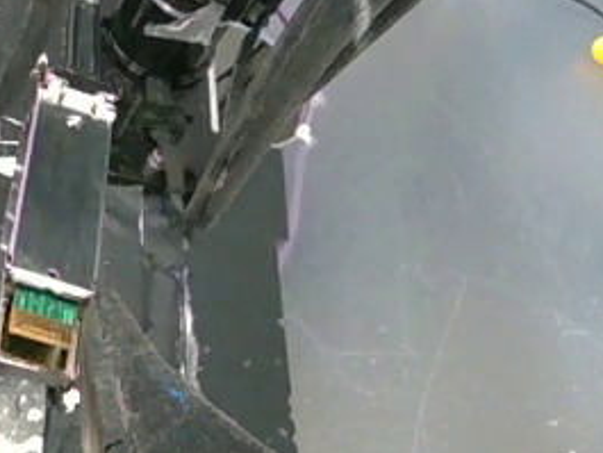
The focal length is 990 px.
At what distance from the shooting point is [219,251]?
536 millimetres

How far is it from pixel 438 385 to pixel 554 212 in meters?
0.179

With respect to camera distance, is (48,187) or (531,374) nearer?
(48,187)

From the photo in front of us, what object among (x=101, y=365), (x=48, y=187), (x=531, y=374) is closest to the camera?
(x=101, y=365)

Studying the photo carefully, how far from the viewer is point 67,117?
0.153m

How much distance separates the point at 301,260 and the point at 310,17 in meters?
0.401

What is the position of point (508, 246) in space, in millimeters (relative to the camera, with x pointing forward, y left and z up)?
(649, -120, -12)

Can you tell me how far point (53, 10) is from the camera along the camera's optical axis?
0.167 metres

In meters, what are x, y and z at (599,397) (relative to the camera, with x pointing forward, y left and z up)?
(0.619, -0.162, -0.096)

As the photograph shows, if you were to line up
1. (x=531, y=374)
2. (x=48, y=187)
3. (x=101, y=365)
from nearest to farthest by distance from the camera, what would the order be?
1. (x=101, y=365)
2. (x=48, y=187)
3. (x=531, y=374)

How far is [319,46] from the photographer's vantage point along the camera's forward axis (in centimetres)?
16.7

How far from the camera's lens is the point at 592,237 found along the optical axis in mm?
693

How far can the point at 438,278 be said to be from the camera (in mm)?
606

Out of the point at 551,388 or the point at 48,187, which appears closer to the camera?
the point at 48,187

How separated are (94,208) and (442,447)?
0.427 meters

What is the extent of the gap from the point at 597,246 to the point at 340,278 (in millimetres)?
203

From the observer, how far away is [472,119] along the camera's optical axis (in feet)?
2.293

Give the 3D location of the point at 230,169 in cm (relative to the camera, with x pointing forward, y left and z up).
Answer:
(18.0, 1.3, 1.0)

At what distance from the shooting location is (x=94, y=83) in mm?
159

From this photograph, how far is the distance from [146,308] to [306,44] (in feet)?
1.134

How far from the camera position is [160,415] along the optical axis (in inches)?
3.66

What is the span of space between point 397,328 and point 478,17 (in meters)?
0.298
